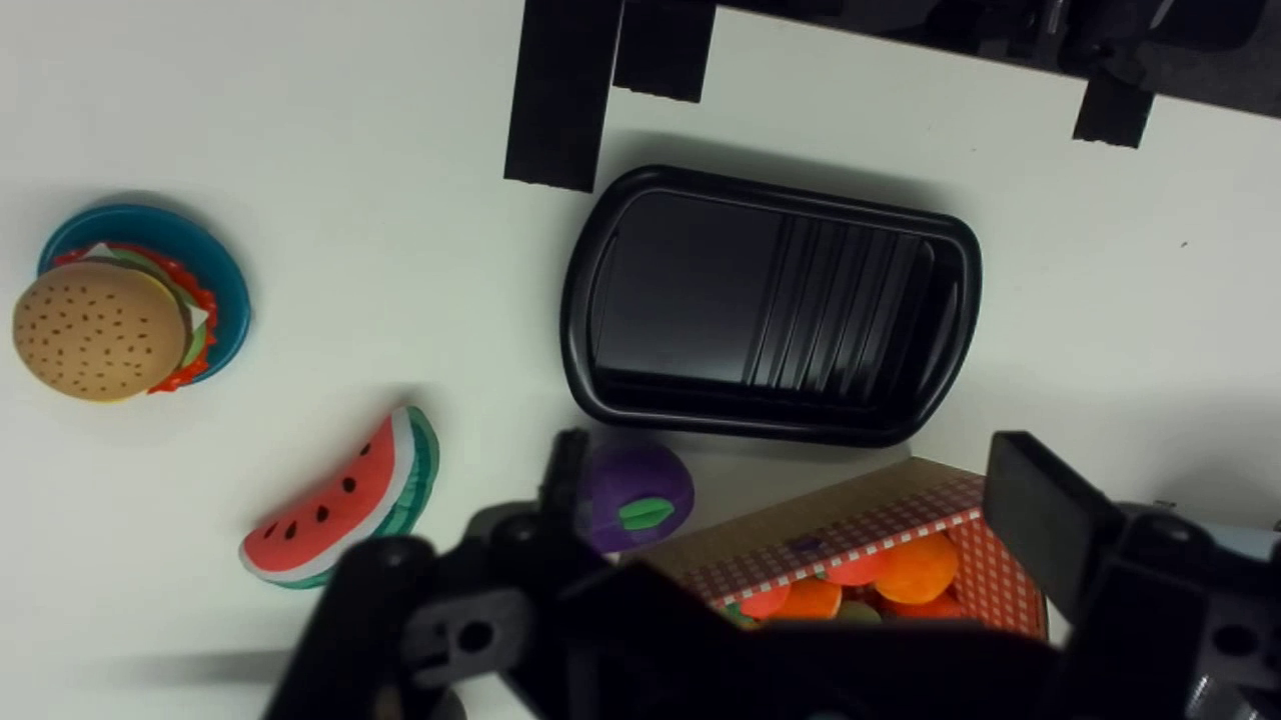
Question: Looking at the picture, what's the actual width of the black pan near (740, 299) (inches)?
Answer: Around 6.0 in

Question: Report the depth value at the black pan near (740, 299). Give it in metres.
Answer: Around 0.453 m

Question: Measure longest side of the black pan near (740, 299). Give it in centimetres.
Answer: Around 25.7 cm

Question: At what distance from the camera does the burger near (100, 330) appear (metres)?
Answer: Around 0.353 m

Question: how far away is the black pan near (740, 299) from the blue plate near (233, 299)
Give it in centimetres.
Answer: Around 29.0 cm

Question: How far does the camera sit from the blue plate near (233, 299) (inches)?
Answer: Around 16.0 in

